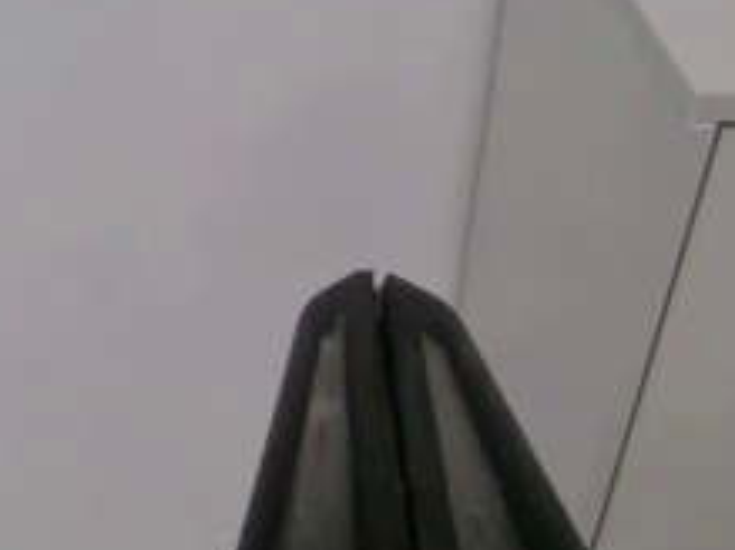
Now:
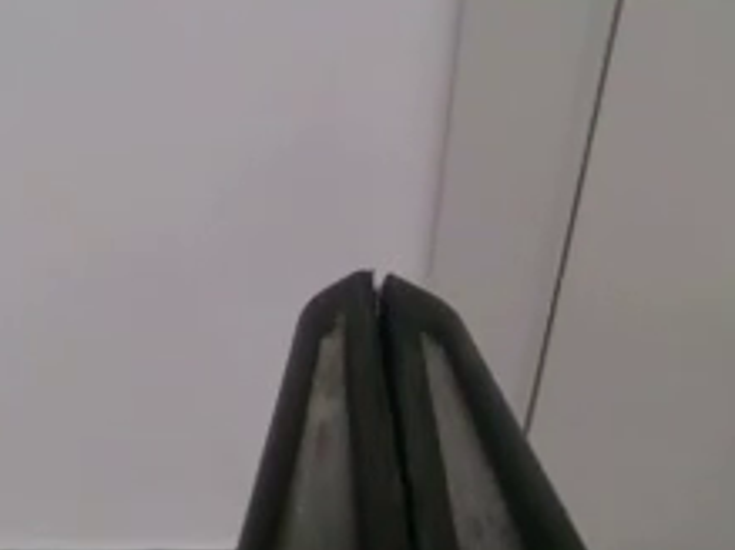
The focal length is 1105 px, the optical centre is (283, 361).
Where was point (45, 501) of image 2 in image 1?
out of view
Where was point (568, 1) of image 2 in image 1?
[638, 130]
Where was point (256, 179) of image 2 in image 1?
[256, 271]
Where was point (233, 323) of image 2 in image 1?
[230, 421]
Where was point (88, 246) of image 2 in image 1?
[69, 341]
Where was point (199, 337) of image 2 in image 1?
[193, 435]
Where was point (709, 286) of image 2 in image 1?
out of view
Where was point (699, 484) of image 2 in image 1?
out of view
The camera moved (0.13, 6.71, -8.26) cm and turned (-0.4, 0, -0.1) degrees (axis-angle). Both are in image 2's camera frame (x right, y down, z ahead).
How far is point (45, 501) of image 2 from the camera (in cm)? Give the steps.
Match in image 1: out of view, so can't triangulate
Estimated depth ≈ 99.5 cm
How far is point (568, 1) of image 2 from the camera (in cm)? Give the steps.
Match in image 1: (638, 130)
Lens distortion: small
Without the rotation = (638, 130) rotated by (0.4, 0, 0.1) degrees = (639, 123)
Parallax in y = 123 − 1 = 122 px
Pixels from centre = 123 − 361 = -238 px
Depth = (focal length × move down − pixels from centre × move ahead) ÷ parallax = (1105 × 6.71 − (-238) × (-8.26)) ÷ 122 = (7414.55 − 1965.88) ÷ 122 = 5448.67 ÷ 122 = 44.7 cm
